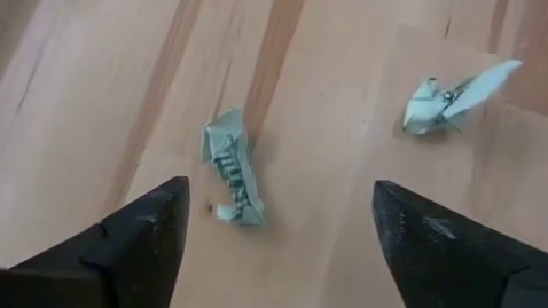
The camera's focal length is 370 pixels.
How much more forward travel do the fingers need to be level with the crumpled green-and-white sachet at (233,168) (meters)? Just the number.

0.038

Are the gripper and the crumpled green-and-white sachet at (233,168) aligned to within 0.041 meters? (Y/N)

Y

